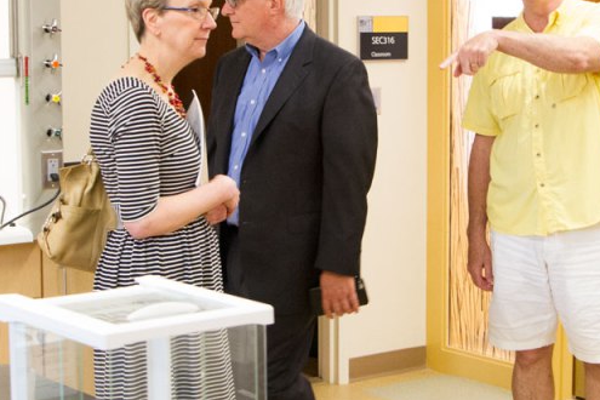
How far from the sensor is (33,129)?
4460 mm

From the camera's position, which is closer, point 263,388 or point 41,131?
point 263,388

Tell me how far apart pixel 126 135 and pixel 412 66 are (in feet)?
9.36

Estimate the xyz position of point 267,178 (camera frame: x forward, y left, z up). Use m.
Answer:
(3.53, 0.08, 0.05)

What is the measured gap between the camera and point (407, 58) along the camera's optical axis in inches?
218

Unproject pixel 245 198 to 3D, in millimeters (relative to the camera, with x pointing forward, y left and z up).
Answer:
(3566, 140, 5)

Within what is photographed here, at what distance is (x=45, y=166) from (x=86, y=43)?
0.50m

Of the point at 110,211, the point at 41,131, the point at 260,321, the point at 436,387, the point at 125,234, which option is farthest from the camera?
the point at 436,387

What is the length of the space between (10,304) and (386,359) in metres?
3.99

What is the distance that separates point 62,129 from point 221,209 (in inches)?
67.8

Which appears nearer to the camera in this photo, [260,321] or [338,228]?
[260,321]

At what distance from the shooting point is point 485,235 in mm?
4069

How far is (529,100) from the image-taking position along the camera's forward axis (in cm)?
382

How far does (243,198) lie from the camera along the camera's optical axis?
357 cm

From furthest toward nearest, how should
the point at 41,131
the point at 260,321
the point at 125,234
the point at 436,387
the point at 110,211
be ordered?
the point at 436,387
the point at 41,131
the point at 110,211
the point at 125,234
the point at 260,321

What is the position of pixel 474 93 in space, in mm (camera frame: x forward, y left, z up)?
(3995, -506, 307)

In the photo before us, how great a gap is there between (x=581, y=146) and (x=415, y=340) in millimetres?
2105

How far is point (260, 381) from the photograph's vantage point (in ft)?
5.74

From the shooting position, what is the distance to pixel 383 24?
5.44 m

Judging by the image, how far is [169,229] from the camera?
2.87 meters

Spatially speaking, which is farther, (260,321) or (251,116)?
(251,116)

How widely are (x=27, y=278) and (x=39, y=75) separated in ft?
2.13

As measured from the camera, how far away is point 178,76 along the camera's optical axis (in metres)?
6.16
